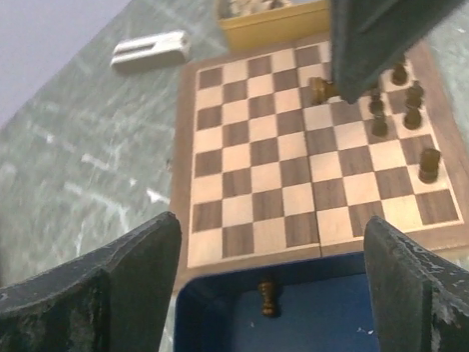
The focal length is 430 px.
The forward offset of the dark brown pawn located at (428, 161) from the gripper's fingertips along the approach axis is 15.6cm.
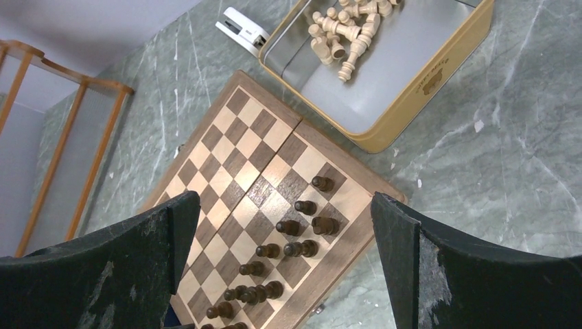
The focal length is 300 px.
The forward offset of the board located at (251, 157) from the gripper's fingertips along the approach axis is 16.0cm.
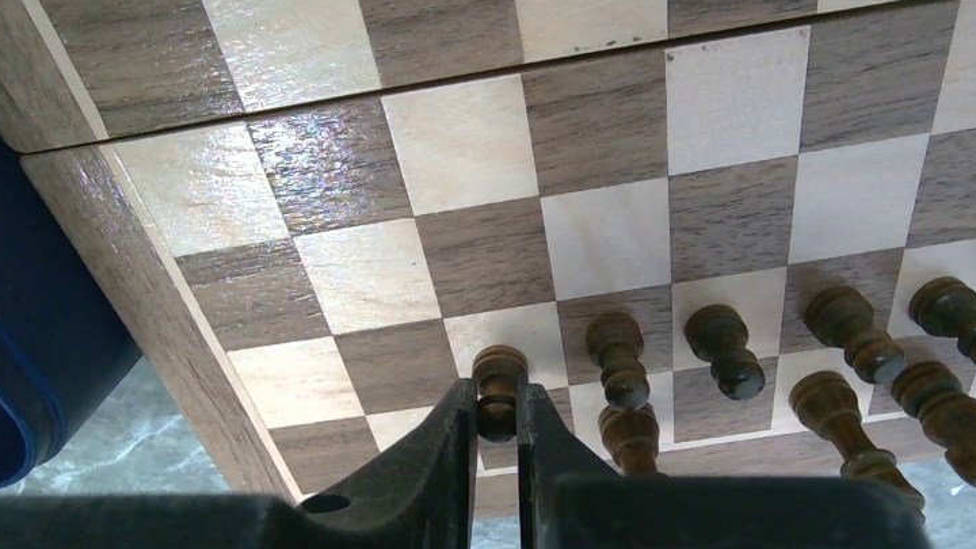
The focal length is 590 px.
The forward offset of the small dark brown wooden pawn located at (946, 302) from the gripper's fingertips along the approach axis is 2.0cm.
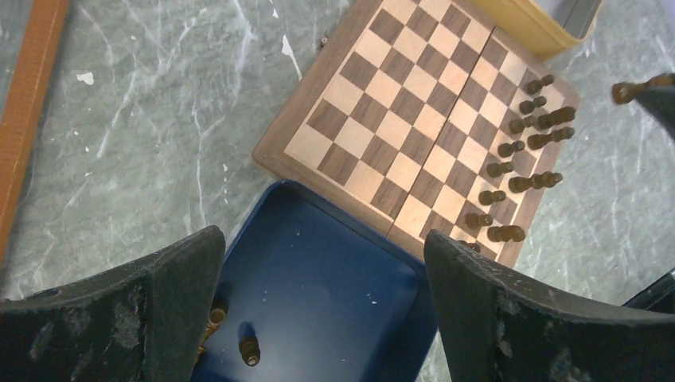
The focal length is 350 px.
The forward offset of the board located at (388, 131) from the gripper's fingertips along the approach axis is 17.9cm.
